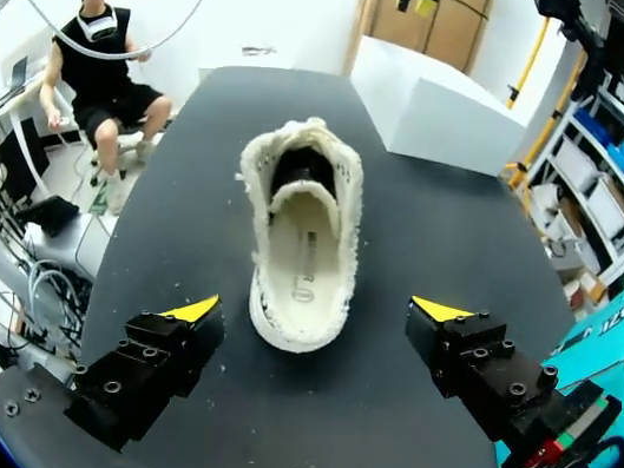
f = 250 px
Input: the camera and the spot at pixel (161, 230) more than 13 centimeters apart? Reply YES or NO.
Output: YES
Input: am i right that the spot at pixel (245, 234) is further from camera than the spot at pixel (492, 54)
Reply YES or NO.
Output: NO
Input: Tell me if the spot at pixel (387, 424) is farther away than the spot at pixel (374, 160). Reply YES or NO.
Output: NO
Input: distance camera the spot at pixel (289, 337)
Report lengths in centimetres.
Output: 15.8
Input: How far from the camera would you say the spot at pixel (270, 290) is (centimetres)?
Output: 17.7
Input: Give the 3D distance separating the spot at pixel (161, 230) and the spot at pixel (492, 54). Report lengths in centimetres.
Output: 182.8
